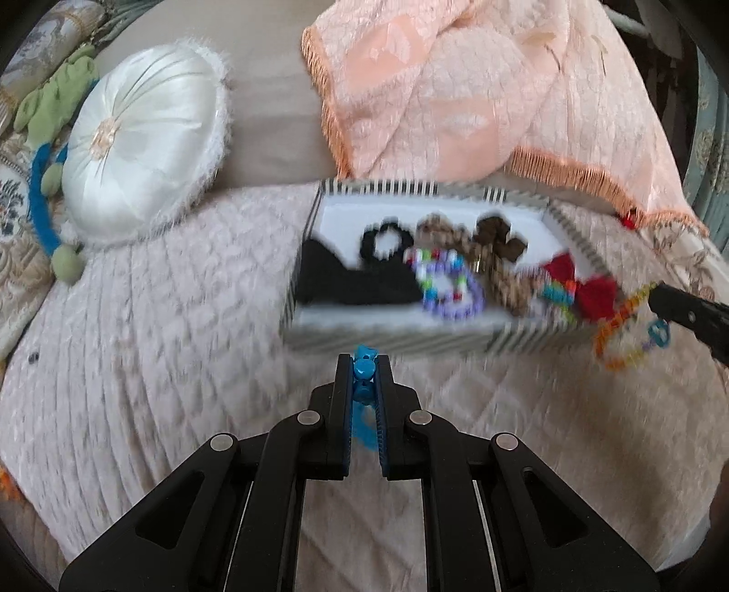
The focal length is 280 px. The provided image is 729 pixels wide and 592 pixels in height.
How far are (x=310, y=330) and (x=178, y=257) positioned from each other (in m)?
0.239

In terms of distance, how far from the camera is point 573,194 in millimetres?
399

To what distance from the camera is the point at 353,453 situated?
5.92 inches

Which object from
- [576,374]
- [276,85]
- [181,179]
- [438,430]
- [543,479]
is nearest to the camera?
[543,479]

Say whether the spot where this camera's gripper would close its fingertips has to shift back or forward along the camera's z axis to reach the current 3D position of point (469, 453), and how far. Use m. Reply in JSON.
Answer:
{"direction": "back", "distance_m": 0.065}

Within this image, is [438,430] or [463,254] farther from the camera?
[463,254]

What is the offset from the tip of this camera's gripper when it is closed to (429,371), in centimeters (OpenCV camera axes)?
(4.9, 1.7, 6.2)

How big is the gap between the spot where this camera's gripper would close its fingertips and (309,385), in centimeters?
7.0

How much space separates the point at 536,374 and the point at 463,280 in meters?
0.106

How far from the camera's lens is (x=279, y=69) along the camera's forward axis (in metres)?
0.337

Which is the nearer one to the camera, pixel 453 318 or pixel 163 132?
pixel 453 318

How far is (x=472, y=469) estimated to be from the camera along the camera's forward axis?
0.201 ft

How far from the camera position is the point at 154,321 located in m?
0.223

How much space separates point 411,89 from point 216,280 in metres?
0.376

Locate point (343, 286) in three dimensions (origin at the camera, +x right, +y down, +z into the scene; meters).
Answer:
(-0.013, -0.009, 0.203)

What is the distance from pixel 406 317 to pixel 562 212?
28.4 cm

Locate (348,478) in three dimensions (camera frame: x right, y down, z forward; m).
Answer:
(-0.007, 0.104, 0.138)

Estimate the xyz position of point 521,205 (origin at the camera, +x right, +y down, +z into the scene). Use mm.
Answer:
(225, -132, 335)

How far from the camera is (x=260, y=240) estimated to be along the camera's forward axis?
0.313 metres

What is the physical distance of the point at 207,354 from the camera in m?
0.202

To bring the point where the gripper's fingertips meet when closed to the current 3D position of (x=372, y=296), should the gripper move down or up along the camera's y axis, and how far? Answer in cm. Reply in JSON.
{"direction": "up", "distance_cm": 3.6}

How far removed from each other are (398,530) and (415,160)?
450mm

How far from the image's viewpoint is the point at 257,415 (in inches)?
6.59

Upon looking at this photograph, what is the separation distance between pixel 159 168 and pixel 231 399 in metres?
0.334

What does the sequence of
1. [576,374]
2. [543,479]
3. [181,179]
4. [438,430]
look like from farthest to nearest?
[181,179] → [576,374] → [438,430] → [543,479]

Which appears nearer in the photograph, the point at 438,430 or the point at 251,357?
the point at 438,430

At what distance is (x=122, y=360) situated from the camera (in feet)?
0.606
